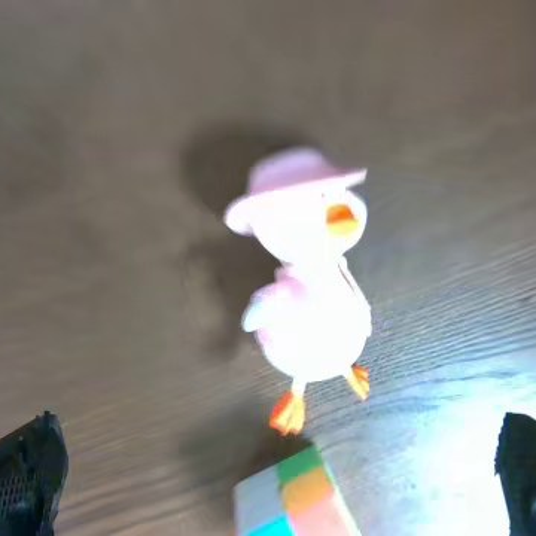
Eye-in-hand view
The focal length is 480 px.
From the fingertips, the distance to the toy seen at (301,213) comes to 12 cm.
